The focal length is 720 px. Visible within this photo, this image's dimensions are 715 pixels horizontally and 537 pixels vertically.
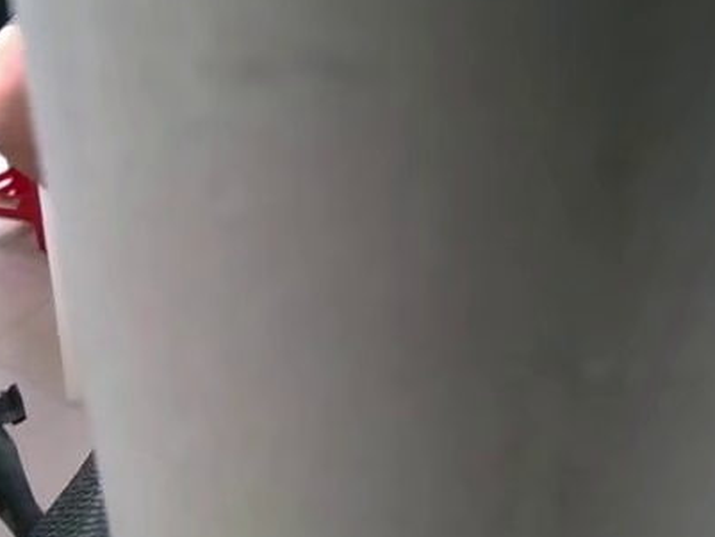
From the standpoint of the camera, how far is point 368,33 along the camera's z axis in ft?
0.16

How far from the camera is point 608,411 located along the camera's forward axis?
2.17 inches

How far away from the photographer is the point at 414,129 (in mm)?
49

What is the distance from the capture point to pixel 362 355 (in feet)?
0.17

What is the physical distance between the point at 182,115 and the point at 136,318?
0.02 meters

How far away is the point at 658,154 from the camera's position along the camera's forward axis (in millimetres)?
51

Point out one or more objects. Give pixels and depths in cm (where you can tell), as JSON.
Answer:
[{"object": "leg", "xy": [419, 309], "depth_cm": 5.2}, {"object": "red stool", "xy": [0, 191]}]

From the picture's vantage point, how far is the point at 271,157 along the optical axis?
0.167 feet

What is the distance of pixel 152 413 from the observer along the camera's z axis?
58 mm

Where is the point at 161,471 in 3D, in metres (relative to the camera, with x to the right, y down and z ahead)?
(-0.017, 0.017, 0.059)

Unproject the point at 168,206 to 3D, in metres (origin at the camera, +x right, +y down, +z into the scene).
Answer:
(-0.014, -0.005, 0.053)

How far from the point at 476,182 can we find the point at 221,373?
0.077 feet

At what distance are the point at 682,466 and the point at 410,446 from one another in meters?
0.02

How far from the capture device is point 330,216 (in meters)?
0.05

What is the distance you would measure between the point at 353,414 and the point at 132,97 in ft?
0.10
